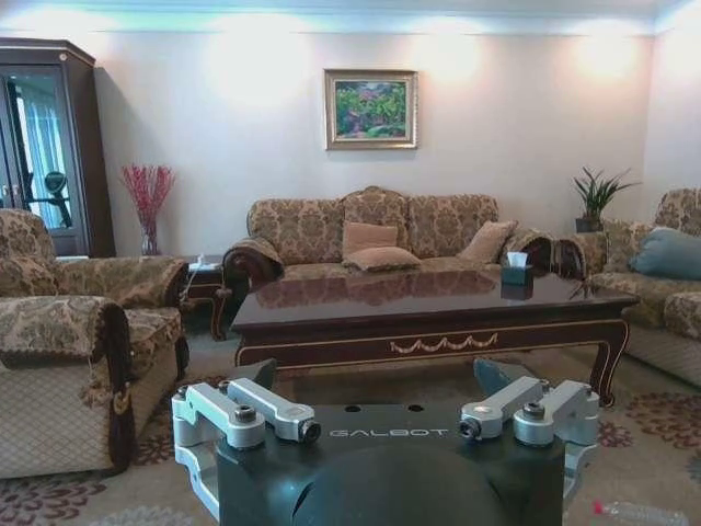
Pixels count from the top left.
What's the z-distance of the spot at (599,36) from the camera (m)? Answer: 3.95 m.
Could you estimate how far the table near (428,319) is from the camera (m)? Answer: 1.75 m.
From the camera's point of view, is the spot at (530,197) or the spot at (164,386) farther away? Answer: The spot at (530,197).
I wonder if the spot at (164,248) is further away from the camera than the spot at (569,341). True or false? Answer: True.
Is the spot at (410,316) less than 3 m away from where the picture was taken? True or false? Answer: True.
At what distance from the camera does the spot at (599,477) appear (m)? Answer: 1.48 m.
